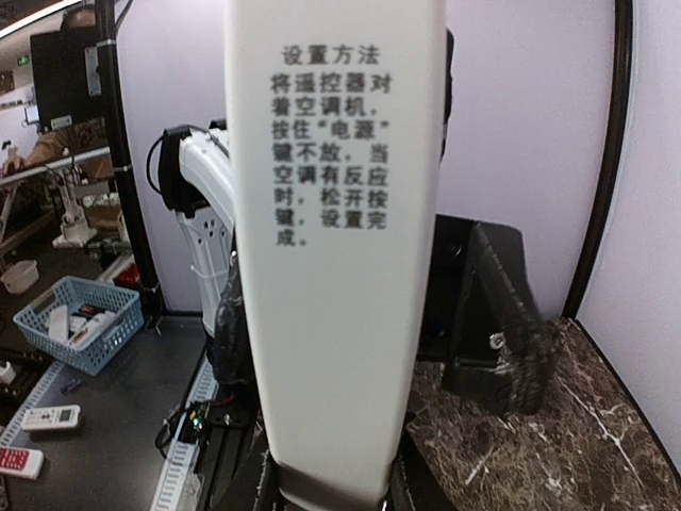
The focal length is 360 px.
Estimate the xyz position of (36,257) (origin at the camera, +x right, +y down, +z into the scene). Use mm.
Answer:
(-2827, 6, 2722)

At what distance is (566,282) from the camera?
76.2 cm

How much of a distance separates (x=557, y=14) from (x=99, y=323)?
3.757 ft

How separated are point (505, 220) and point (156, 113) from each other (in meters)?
0.73

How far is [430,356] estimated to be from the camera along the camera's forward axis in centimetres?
16.0

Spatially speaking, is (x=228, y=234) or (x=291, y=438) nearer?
(x=291, y=438)

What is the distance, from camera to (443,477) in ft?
0.21

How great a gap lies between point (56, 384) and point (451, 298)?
0.78 metres

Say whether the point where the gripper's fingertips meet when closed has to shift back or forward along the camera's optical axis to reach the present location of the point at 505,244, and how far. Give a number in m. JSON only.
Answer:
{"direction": "forward", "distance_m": 0.022}

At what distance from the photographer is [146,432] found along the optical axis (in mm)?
506

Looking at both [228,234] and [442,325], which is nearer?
[442,325]

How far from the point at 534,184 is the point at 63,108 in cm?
102.3

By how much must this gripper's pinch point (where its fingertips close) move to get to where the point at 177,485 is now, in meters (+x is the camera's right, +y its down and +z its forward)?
(-0.224, 0.282, 0.333)

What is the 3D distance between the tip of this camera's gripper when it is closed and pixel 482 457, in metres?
0.51

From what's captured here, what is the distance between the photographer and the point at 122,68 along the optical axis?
1.857ft

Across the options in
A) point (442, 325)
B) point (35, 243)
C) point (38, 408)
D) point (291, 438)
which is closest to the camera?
point (291, 438)

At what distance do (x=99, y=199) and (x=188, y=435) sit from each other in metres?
0.91

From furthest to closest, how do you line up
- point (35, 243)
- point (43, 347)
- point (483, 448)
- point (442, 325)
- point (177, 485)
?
point (35, 243) → point (43, 347) → point (483, 448) → point (177, 485) → point (442, 325)

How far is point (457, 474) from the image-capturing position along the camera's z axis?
1.460ft

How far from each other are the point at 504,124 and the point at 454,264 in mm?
593

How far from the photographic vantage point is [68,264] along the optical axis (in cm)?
259.1

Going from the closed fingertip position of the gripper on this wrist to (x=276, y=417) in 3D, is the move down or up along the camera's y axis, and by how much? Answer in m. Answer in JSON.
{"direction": "up", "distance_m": 0.020}

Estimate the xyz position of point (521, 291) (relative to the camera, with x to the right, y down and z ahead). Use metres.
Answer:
(0.052, 0.009, 0.090)

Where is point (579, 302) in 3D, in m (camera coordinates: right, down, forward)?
(0.616, 0.115, 0.756)

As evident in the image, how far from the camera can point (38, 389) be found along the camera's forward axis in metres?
0.55

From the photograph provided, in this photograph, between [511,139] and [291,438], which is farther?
[511,139]

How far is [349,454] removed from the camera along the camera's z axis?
0.07m
